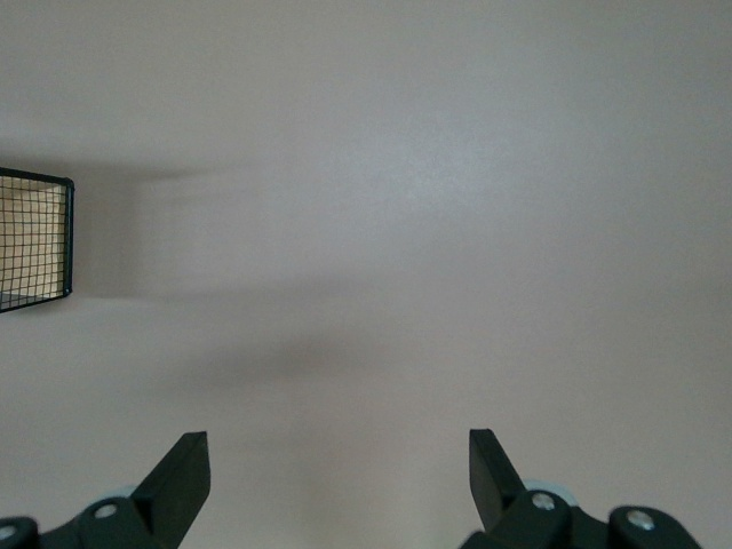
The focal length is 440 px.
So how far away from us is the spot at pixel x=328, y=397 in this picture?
62.7 cm.
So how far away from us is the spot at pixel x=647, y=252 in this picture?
60.0 cm.
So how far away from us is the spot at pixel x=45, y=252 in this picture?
57.3 cm.
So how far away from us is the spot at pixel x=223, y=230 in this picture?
59.7 cm.
